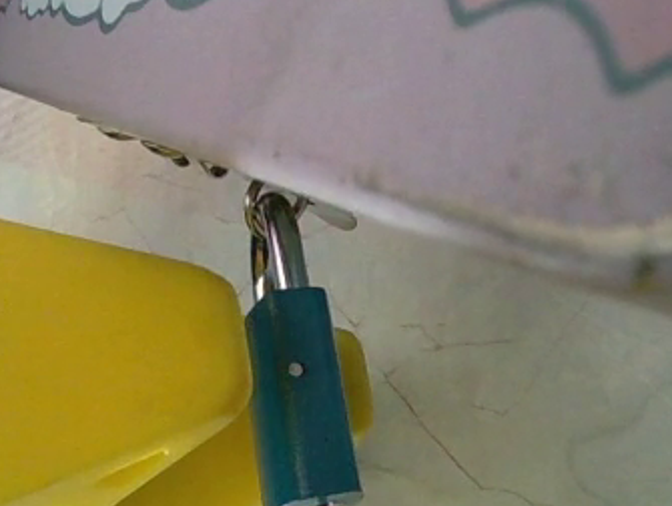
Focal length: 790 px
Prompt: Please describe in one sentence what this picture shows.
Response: The picture shows a close view of a lock hanging from a metal chain beneath a pale panel, with smooth plastic-looking parts at the left and a light, veined surface behind.

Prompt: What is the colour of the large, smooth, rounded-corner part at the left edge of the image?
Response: Bright yellow.

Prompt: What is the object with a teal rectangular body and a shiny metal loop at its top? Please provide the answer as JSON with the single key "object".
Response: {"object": "padlock"}

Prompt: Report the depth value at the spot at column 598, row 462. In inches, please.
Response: 4.2 inches

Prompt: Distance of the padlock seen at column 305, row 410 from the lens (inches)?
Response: 3.4 inches

